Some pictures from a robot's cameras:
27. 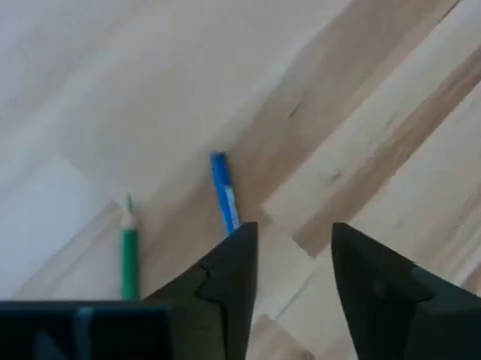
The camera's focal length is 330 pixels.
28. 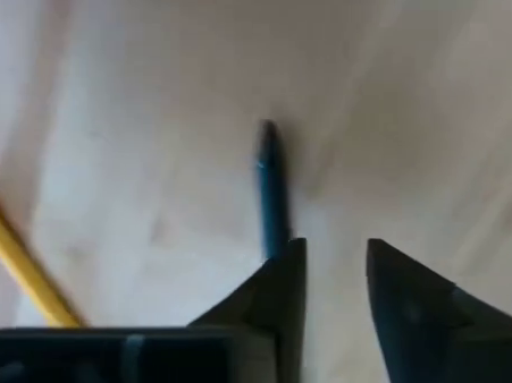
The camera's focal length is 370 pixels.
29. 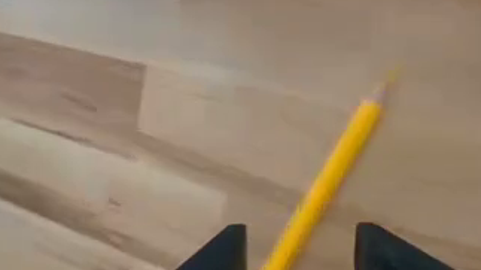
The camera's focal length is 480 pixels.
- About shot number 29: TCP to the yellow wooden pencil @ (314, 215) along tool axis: 2.8 inches.
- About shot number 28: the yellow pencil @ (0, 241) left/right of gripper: Left.
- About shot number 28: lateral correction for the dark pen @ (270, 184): Left.
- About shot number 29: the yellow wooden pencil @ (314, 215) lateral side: Right.
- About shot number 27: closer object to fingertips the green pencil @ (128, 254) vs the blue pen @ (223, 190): The blue pen.
